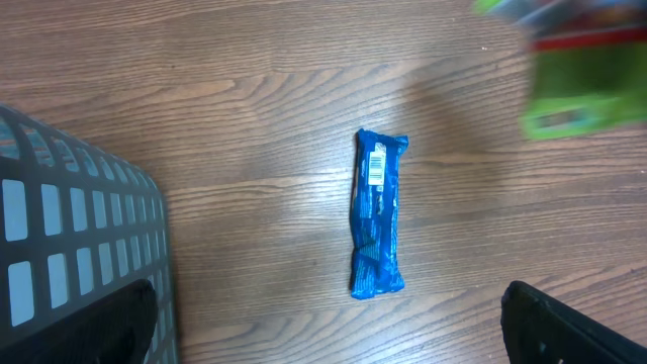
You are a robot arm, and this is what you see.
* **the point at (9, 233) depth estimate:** 14 centimeters
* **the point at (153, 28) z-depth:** 39 centimeters
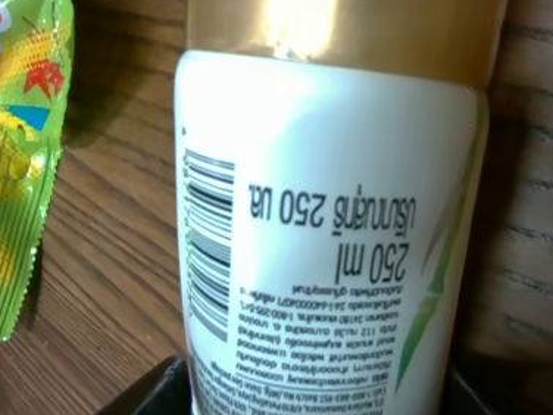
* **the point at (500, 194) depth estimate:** 9 centimeters
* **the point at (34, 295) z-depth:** 19 centimeters
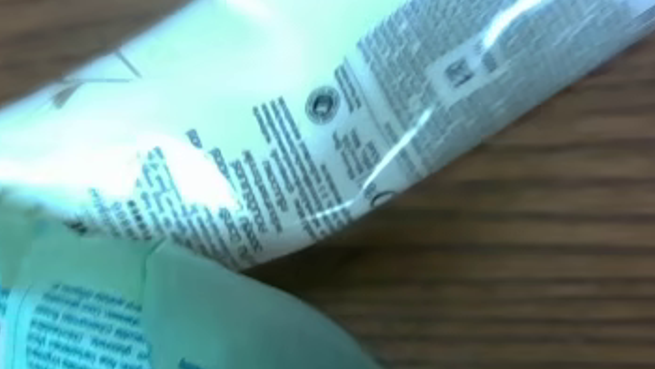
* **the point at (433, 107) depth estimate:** 15 centimeters
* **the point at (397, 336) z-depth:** 17 centimeters
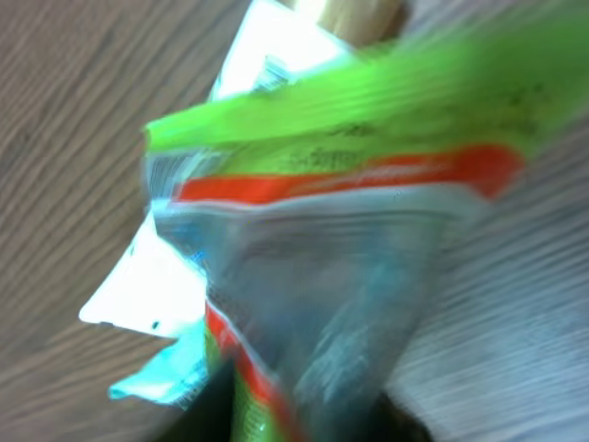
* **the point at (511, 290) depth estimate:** 19 centimeters
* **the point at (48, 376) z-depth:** 30 centimeters
